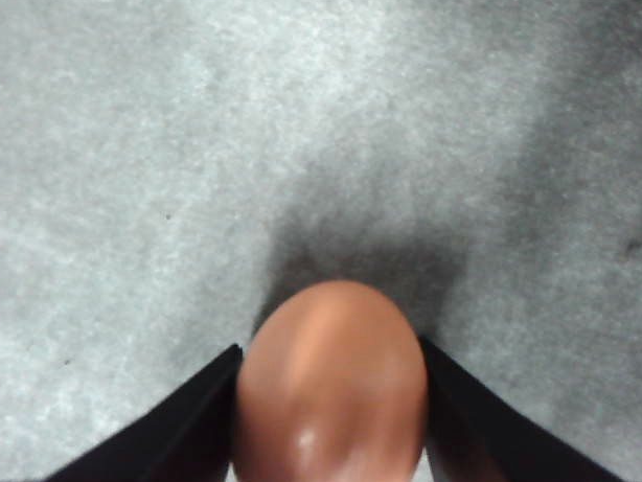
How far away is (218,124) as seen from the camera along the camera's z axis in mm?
128

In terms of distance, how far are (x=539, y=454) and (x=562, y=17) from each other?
10.0 cm

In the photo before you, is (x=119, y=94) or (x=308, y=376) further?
(x=119, y=94)

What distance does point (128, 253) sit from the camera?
0.435ft

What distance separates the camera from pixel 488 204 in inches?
4.67

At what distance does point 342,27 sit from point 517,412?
0.098m

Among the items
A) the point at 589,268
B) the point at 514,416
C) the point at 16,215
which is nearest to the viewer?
the point at 514,416

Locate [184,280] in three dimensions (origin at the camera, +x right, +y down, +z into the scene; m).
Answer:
(-0.038, 0.011, 0.131)

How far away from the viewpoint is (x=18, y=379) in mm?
139

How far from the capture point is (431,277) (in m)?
0.121

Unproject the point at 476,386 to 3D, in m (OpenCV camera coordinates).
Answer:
(0.031, 0.029, 0.093)

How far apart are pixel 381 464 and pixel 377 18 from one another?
10.4 cm

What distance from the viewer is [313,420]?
83 mm

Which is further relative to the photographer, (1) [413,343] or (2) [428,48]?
(2) [428,48]

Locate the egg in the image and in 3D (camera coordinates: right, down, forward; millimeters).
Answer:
[328,391], at (1, 27, 85)

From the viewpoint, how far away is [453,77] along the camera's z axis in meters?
0.119

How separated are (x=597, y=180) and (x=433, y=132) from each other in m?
0.041

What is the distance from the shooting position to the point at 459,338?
121 millimetres
